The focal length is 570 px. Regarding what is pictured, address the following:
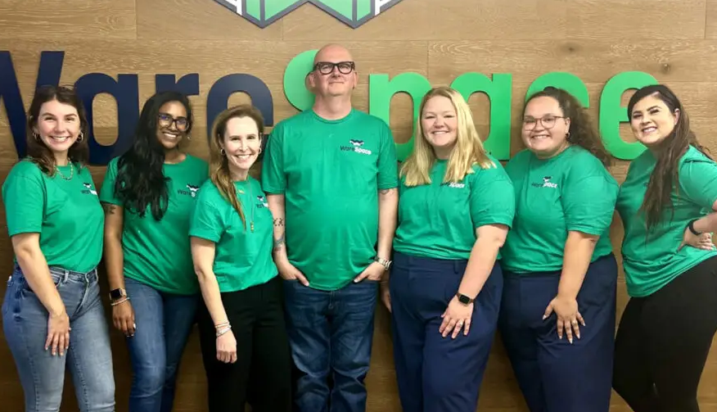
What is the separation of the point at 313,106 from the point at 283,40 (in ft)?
1.12

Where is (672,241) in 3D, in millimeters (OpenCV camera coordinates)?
(1176, 132, 2159)

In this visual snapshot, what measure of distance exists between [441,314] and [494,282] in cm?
24

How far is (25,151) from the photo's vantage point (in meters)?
2.42

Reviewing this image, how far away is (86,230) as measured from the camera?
199cm

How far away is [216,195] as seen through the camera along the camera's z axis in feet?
6.61

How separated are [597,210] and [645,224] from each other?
22cm

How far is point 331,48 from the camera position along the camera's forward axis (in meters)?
2.31

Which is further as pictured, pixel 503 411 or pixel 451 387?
pixel 503 411

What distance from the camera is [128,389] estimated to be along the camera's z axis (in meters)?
2.58

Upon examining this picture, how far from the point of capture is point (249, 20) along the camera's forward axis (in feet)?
8.12

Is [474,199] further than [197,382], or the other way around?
[197,382]

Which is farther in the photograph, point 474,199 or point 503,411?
point 503,411

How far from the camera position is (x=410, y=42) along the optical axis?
254 cm

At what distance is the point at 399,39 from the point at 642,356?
1.66 metres

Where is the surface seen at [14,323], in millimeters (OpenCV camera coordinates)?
(-1179, 404, 1902)

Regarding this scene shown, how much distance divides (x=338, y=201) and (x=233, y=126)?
1.64ft

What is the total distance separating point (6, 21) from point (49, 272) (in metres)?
1.22

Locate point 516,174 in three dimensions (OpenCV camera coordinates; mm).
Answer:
(647, -130, 2340)

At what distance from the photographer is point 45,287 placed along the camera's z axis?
1.87 meters

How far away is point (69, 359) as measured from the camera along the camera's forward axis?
2.03 m
